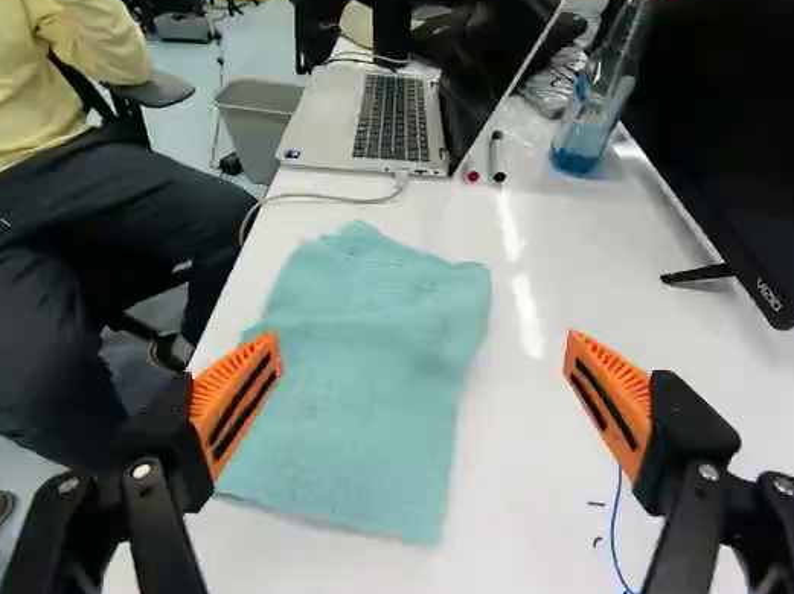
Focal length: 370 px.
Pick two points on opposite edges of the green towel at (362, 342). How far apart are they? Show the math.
True span ≈ 23.9 cm
Endpoints: (321, 522), (387, 236)
Apparent span = √((387 − 321)² + (522 − 236)²) = 294 px
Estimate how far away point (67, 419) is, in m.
0.519
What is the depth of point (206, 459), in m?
0.120
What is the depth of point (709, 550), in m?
0.084
